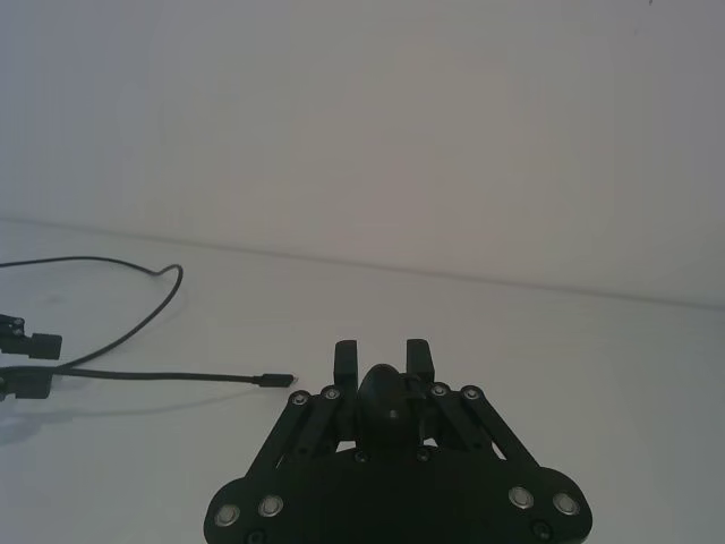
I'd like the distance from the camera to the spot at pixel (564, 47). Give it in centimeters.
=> 42.3
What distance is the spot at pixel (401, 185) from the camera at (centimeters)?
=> 52.4
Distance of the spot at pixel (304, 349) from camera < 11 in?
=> no
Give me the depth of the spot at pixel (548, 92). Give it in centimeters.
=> 44.3
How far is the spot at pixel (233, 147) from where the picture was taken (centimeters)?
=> 53.2
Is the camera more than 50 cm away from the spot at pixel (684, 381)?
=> no
